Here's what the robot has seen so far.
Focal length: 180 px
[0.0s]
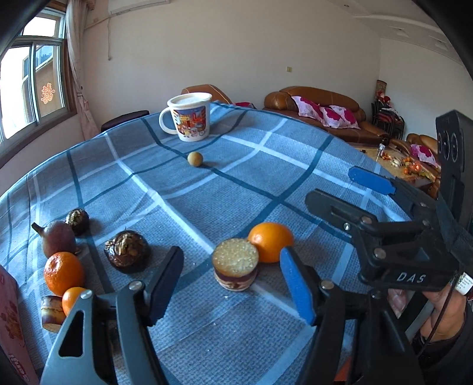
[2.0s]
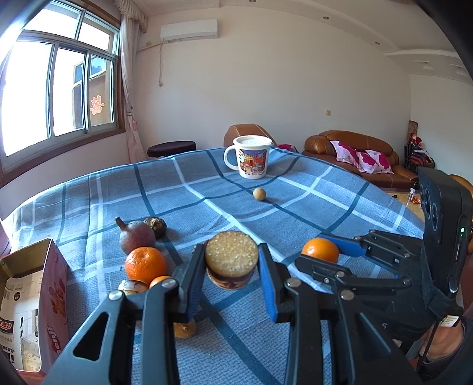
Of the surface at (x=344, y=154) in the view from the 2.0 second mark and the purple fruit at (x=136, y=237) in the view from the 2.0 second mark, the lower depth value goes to the purple fruit at (x=136, y=237) in the view from the 2.0 second mark.
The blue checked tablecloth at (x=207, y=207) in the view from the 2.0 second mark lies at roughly 326 millimetres from the camera.
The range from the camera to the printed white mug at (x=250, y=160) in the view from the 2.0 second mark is 436 millimetres.
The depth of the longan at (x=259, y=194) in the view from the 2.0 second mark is 351 millimetres.
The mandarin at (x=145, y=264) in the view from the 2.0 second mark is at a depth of 161 millimetres.
